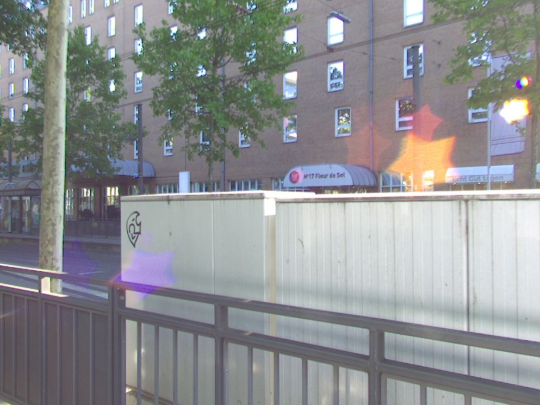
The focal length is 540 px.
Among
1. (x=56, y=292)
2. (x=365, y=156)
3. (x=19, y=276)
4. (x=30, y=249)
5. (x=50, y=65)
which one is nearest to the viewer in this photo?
(x=50, y=65)

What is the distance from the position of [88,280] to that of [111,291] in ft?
11.0

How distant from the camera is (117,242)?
9.51ft

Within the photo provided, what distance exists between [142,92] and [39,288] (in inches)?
1459

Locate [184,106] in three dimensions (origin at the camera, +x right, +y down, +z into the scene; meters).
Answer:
(-3.28, -3.55, 20.31)

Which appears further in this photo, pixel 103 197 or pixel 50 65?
pixel 103 197

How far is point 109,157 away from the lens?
29.3 metres

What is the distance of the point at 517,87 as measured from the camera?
1296cm

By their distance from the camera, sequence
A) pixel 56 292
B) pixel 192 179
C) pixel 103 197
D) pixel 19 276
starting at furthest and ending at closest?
1. pixel 103 197
2. pixel 192 179
3. pixel 19 276
4. pixel 56 292

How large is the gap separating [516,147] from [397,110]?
9317 millimetres

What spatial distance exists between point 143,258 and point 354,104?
58.7ft

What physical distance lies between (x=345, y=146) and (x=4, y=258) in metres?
20.4

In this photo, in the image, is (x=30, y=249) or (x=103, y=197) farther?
(x=103, y=197)

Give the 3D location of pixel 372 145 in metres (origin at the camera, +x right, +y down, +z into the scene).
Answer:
(5.77, -3.14, 31.57)

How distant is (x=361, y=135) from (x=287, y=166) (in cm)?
554

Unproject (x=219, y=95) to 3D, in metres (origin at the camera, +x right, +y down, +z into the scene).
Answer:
(-1.93, -3.90, 20.26)

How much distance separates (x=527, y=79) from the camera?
42.9 feet

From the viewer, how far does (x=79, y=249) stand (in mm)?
22640

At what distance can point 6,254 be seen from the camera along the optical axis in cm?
2083

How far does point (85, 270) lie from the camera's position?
49.3 feet

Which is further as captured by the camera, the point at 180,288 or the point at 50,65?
the point at 180,288

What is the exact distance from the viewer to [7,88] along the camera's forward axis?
59.8 meters

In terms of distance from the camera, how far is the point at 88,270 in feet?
49.0
